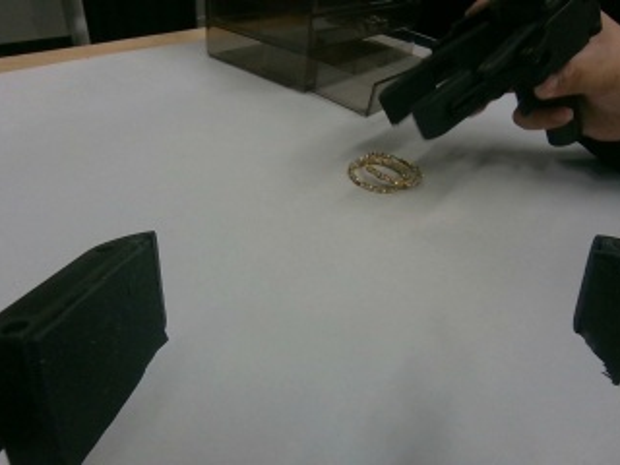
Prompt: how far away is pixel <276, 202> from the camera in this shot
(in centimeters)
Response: It's about 26.0 centimeters away.

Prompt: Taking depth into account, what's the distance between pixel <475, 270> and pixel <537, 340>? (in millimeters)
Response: 49 millimeters

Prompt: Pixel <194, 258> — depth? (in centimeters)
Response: About 21.4 centimeters.

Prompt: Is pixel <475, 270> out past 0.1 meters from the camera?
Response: Yep

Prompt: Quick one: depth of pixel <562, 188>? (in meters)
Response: 0.313 meters.

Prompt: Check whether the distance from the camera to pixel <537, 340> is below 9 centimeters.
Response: Nope

